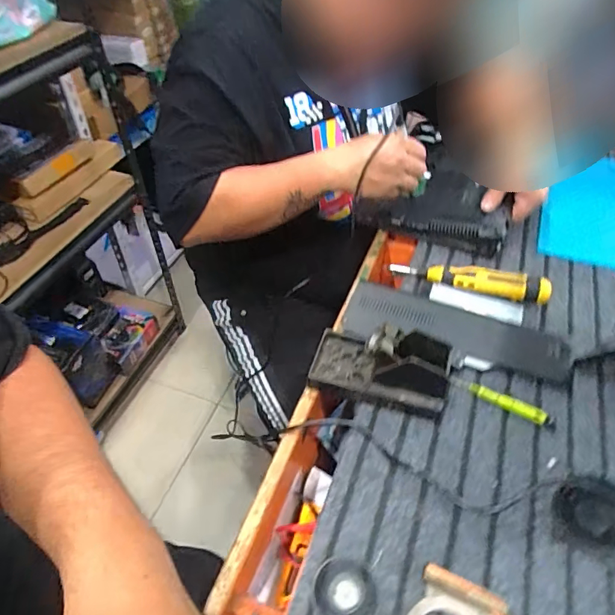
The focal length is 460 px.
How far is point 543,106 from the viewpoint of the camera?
3.190 ft

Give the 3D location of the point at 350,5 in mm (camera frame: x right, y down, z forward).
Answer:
(69, -485, 738)

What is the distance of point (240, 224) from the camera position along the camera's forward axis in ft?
2.313

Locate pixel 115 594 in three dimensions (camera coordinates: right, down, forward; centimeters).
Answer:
(-8.8, 13.2, 21.1)

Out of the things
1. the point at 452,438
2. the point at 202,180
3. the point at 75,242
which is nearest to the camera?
the point at 452,438

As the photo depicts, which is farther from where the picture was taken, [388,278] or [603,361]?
[388,278]

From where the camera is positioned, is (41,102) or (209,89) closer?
(209,89)

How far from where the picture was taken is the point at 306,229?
2.880ft

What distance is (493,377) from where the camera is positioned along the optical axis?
576 mm

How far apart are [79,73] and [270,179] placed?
2.828 feet

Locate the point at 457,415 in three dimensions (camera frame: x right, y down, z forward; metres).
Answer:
(0.175, 0.127, 0.539)

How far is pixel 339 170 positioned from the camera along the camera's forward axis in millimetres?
667

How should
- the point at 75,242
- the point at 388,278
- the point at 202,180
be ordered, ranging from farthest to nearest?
the point at 75,242, the point at 388,278, the point at 202,180

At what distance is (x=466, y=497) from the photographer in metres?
0.471

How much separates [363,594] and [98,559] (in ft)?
0.916

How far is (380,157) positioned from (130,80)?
1.127 m

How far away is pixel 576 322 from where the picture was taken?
62.6 cm

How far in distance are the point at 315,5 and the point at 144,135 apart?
0.871 m

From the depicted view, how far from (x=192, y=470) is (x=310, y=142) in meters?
0.982

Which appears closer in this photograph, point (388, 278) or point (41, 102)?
point (388, 278)

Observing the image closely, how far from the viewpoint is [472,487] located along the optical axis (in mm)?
479

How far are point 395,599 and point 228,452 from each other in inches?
37.76

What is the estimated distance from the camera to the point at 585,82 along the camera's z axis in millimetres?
1137
